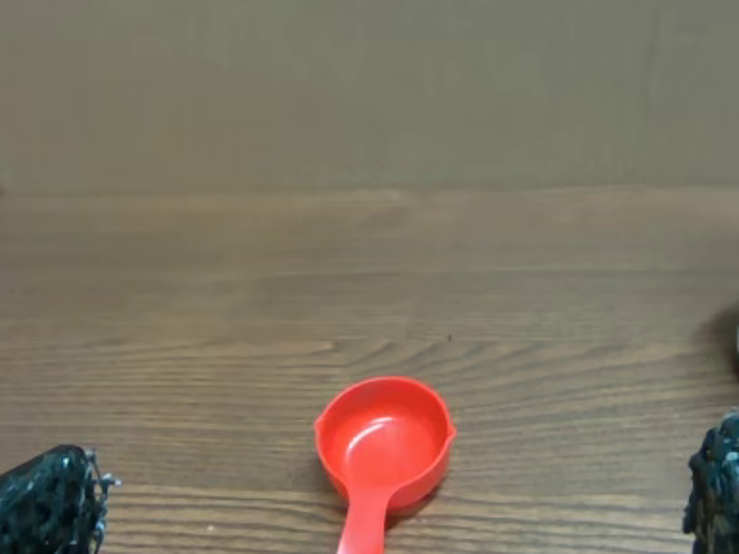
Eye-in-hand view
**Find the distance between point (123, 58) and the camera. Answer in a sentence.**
I'd estimate 587 mm.

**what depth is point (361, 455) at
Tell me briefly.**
Depth: 310 mm.

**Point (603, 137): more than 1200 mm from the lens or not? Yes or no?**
no

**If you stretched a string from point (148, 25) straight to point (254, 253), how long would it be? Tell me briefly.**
approx 239 mm

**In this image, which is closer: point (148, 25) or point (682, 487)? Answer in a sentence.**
The closer one is point (682, 487).

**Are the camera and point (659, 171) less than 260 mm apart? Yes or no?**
no

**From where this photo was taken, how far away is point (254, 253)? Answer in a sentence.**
It's about 523 mm away.

